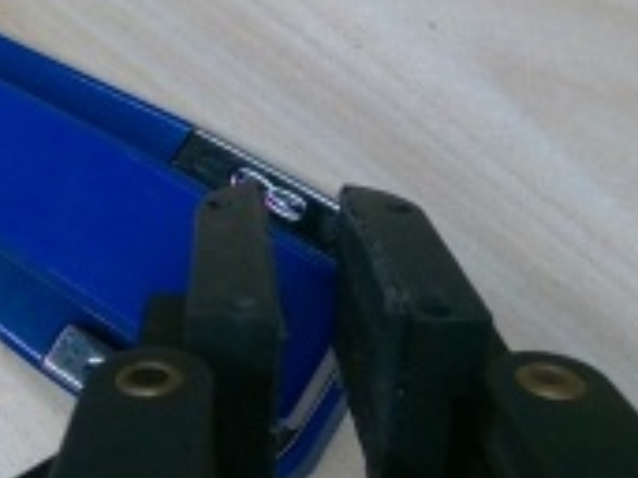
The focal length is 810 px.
* **farther from camera (the spot at pixel (143, 16) vs the spot at pixel (61, 349)):** the spot at pixel (143, 16)
* **distance camera to the stapler near (1, 184):** 15.0cm
* **line length the spot at pixel (61, 349) to the stapler near (1, 184):** 3.4cm
* **camera distance difference the spot at pixel (348, 420) vs the spot at pixel (225, 356):** 7.7cm
* **the spot at pixel (352, 39) vs the spot at pixel (360, 326) farther:** the spot at pixel (352, 39)
* **Euclidean distance the spot at pixel (360, 326) to the spot at pixel (244, 442):** 2.1cm
* **the spot at pixel (244, 442) depth (from camera):** 7.9cm
